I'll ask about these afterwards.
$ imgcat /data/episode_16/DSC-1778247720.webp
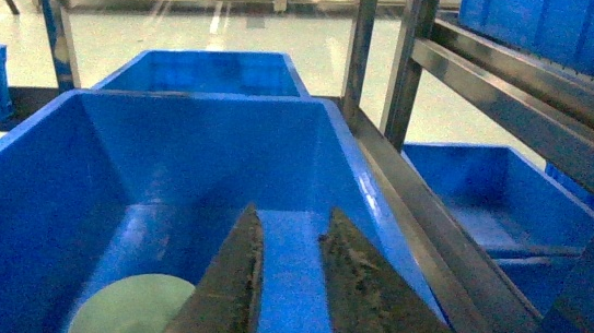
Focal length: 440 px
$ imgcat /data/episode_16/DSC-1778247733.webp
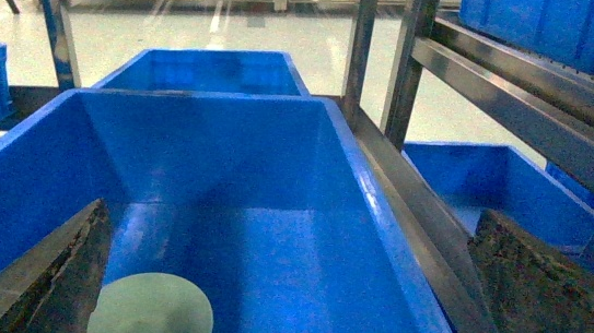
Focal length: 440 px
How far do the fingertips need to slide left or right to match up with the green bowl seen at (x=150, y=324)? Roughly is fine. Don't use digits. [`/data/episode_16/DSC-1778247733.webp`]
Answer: Left by eleven centimetres
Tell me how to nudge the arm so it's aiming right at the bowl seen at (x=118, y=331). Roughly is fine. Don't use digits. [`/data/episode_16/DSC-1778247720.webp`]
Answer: Left by fourteen centimetres, down by thirty-two centimetres
